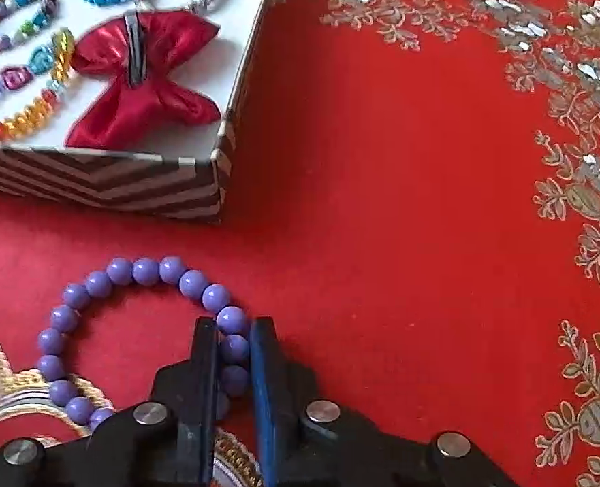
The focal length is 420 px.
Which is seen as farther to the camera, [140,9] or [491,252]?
[140,9]

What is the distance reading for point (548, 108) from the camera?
0.675 feet

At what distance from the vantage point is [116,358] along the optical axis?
125mm

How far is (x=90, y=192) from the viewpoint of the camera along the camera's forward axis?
13.7 cm

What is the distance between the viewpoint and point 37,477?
5.4cm

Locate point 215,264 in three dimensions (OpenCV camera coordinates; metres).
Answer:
(-0.029, 0.008, 0.145)

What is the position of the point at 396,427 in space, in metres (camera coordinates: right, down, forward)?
(0.033, 0.059, 0.125)

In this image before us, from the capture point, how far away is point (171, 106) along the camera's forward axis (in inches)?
6.08

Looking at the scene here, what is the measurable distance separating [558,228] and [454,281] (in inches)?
2.61

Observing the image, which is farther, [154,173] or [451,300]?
[451,300]

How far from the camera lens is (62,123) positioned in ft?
0.554

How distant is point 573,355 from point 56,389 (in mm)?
191

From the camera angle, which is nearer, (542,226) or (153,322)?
(153,322)

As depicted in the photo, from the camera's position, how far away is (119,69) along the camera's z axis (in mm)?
172

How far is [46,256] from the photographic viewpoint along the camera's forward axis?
0.140 metres

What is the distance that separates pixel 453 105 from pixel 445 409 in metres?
0.143

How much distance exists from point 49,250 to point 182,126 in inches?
2.99

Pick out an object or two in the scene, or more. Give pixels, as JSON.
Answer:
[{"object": "purple bead bracelet", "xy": [112, 280]}]
